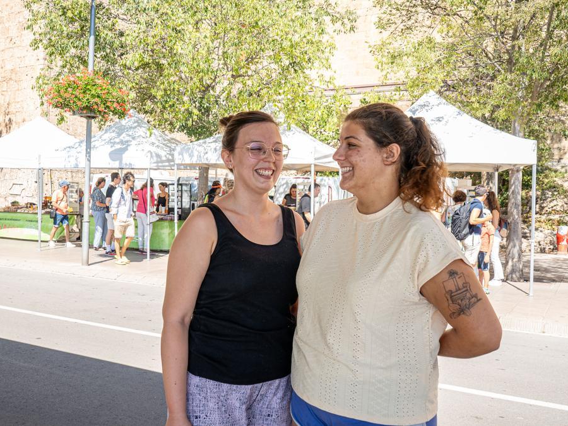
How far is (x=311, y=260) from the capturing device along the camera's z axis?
82.3 inches

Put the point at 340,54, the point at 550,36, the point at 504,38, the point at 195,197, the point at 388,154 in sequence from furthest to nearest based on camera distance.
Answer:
1. the point at 340,54
2. the point at 195,197
3. the point at 504,38
4. the point at 550,36
5. the point at 388,154

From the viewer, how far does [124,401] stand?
4762 millimetres

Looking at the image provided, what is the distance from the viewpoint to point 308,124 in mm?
16842

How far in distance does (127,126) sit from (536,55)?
8.68 m

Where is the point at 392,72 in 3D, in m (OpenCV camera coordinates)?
(2.44, -3.16, 14.06)

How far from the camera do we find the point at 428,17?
13778 mm

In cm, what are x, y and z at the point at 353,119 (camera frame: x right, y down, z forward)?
(23, -31, 206)

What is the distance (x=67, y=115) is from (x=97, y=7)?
6563mm

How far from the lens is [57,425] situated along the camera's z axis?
4228mm

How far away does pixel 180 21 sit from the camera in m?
13.1

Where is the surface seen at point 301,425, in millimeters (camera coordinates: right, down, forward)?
(57, 708, 2069)

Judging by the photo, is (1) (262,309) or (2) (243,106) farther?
(2) (243,106)

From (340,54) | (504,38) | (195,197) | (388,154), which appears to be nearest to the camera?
(388,154)

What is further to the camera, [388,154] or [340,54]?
[340,54]

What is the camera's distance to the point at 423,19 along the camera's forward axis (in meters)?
14.1

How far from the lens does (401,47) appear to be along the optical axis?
1423cm

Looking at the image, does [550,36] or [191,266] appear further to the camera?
[550,36]

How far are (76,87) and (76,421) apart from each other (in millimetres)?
8918

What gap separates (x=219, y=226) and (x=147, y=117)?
1642 centimetres

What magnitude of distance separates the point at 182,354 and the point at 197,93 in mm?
12673

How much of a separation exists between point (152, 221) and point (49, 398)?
9.94 metres

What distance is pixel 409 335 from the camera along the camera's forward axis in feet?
6.14
